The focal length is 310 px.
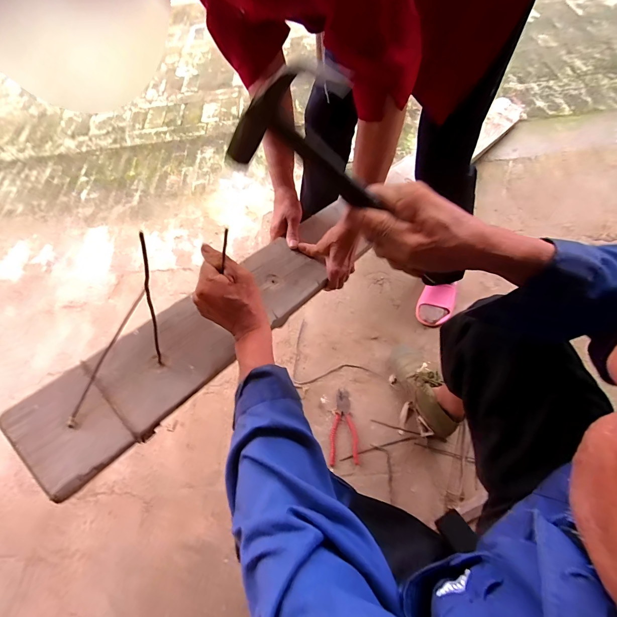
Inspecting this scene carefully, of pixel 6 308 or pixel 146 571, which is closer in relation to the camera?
pixel 146 571

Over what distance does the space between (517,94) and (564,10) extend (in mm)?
903

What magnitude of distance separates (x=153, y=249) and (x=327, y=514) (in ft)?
3.65

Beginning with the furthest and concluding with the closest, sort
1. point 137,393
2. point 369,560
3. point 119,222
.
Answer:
point 119,222 → point 137,393 → point 369,560

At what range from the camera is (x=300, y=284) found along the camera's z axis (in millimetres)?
547

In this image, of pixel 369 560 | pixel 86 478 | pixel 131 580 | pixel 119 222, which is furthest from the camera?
pixel 119 222

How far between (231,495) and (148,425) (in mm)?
136

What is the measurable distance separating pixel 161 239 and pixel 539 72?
6.892 ft

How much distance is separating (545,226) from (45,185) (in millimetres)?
1970

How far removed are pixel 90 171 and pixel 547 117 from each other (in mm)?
2037

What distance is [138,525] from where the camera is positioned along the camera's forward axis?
768mm

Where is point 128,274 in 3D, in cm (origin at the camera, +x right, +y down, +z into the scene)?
(-64.0, -12.1, 109.7)

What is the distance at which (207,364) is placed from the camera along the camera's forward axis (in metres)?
0.43

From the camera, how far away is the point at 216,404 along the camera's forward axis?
2.861ft

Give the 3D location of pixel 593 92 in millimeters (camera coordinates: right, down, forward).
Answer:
(1331, -1009, 1440)

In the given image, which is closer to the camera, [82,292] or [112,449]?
[112,449]

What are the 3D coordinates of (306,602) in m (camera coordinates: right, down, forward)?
(-0.001, 0.209, 0.219)

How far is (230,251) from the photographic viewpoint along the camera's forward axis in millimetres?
1116

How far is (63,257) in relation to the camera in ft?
3.83

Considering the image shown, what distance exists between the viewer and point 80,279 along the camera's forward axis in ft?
3.65

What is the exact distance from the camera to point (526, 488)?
430 mm

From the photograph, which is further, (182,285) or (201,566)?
(182,285)

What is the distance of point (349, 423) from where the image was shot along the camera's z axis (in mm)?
818
